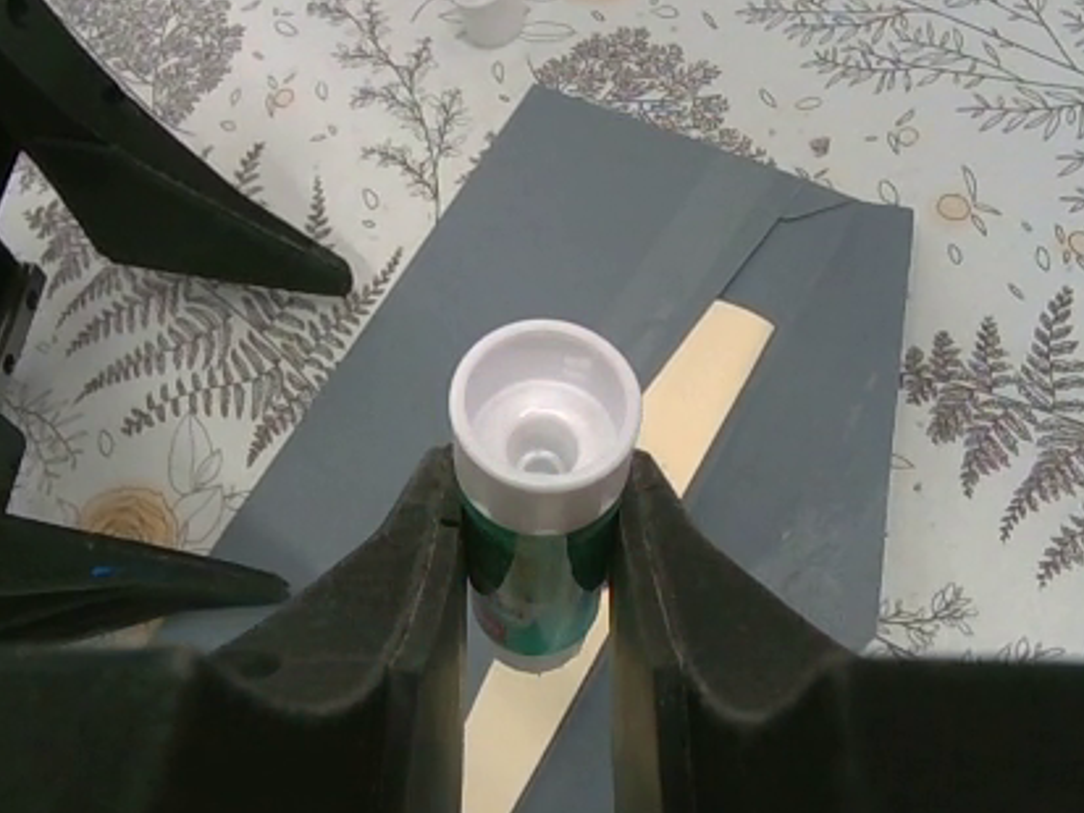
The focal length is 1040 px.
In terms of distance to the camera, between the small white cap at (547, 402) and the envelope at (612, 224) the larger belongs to the envelope.
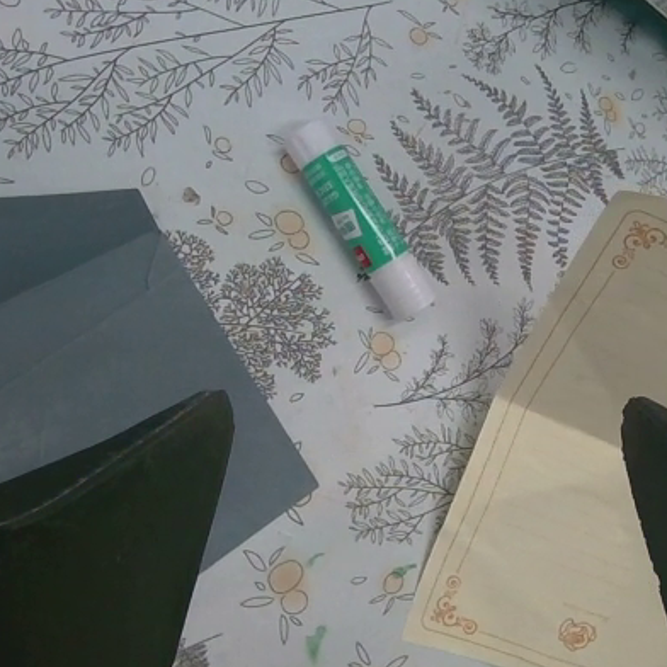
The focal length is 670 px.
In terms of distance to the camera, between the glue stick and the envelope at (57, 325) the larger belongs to the glue stick.
